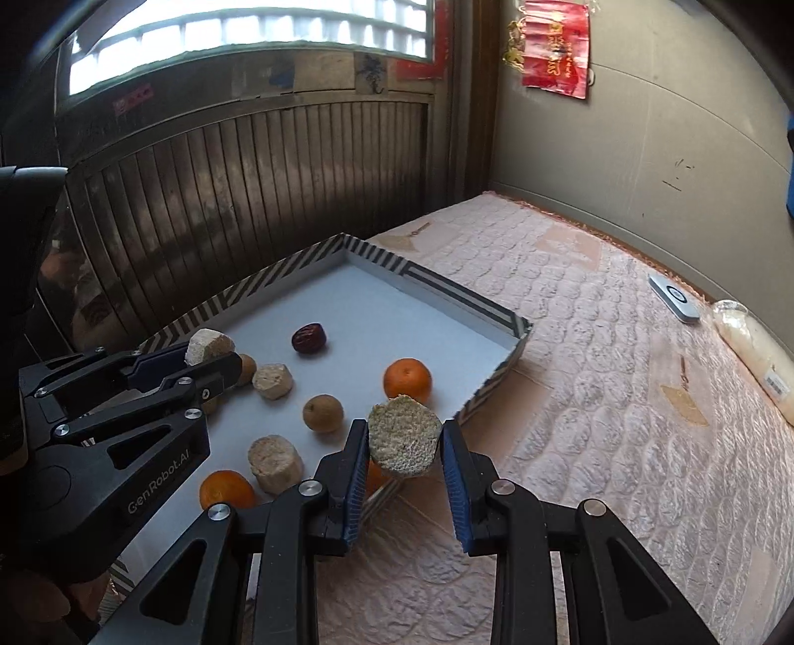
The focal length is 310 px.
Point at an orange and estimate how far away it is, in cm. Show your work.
Pixel: (409, 377)
Opposite edges: (383, 375), (431, 383)
Apparent size = √((431 - 383)² + (383 - 375)²) = 49 px
Actual size ≈ 3.1 cm
Depth = focal length · actual size / apparent size = 310 · 3.1 / 49 = 19.6 cm
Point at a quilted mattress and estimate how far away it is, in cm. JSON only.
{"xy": [621, 404], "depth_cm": 20.2}
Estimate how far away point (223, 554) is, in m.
0.05
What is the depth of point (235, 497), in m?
0.13
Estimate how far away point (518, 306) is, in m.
0.28
